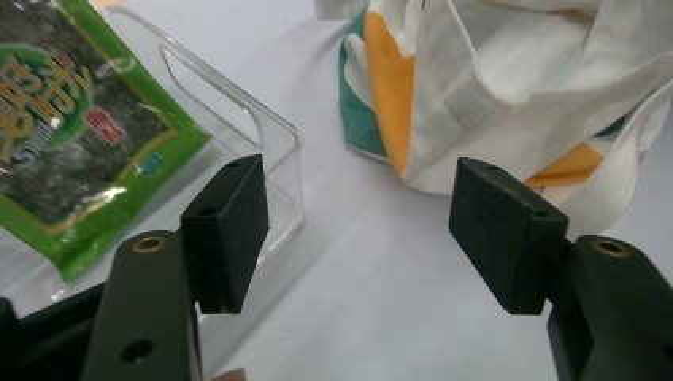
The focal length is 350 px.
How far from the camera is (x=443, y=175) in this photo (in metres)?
0.194

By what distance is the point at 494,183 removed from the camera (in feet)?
0.292

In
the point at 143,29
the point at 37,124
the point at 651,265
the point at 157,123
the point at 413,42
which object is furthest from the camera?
the point at 143,29

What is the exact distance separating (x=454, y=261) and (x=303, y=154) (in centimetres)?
12.4

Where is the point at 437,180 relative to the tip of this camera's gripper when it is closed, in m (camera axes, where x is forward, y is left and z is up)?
(0.088, -0.052, 0.001)

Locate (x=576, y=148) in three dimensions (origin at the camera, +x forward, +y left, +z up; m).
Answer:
(0.219, -0.154, 0.027)

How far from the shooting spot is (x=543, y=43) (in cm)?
32.4

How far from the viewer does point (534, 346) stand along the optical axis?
0.188 meters

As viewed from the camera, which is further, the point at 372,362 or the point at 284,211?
the point at 284,211

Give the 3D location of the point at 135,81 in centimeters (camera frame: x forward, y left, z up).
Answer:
(19.6, 11.5, 6.2)

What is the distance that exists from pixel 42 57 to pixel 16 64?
0.011 meters

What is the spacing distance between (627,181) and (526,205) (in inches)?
5.26

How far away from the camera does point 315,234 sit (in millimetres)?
216

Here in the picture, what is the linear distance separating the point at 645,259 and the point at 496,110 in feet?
0.270

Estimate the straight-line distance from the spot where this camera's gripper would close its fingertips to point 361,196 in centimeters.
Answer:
12.5

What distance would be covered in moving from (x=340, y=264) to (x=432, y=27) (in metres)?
0.135

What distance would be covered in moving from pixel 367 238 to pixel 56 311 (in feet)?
0.550

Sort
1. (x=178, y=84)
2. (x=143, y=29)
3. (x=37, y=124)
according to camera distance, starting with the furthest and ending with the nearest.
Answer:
(x=143, y=29) → (x=178, y=84) → (x=37, y=124)

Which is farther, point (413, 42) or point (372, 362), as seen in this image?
point (413, 42)

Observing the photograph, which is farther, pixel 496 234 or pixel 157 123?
pixel 157 123

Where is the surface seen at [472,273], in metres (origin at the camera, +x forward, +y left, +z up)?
(0.208, -0.082, -0.050)

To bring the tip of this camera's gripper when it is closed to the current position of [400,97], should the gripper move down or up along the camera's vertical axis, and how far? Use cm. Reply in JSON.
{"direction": "up", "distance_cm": 5.2}

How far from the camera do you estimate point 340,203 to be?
0.228 meters

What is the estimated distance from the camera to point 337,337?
18.5cm

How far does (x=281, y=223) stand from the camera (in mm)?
218

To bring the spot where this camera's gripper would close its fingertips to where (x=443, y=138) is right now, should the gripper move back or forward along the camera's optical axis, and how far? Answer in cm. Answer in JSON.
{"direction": "forward", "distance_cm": 5.0}

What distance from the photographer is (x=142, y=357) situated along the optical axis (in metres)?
0.051
